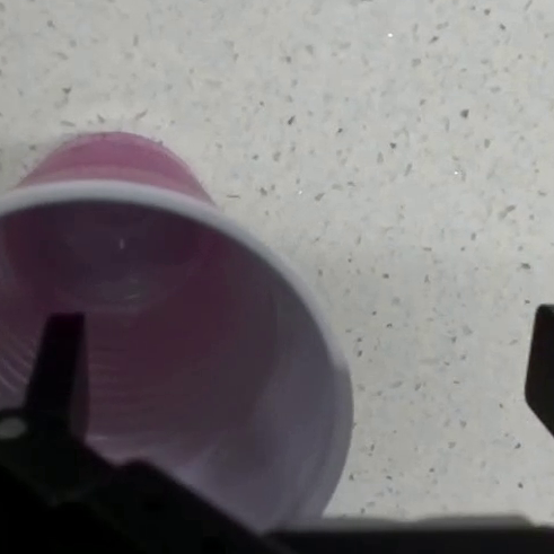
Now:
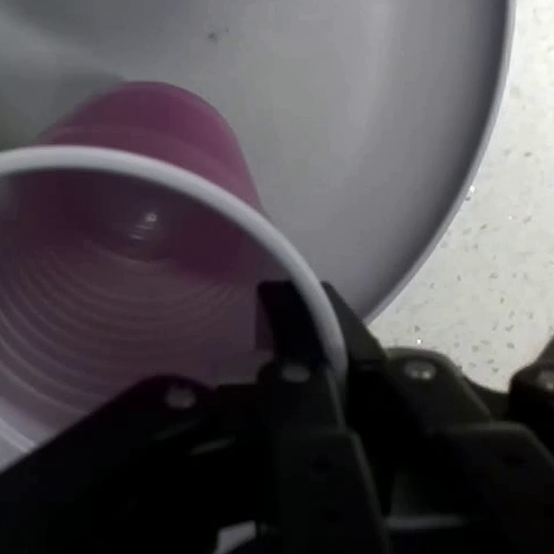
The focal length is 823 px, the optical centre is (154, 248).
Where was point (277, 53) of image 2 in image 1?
out of view
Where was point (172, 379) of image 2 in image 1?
on the gripper
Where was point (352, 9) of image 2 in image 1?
out of view
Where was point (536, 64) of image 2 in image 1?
out of view
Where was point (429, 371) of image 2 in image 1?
on the gripper
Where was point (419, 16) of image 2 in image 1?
out of view
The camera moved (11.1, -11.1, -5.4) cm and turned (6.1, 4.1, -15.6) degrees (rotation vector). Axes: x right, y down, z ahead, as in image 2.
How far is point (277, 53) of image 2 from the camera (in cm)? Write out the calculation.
Same point in image 1: out of view, so can't triangulate
Estimated depth ≈ 26.1 cm
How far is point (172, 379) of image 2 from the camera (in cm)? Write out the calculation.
Same point in image 1: it moves with the camera, so can't triangulate
Estimated depth ≈ 12.4 cm
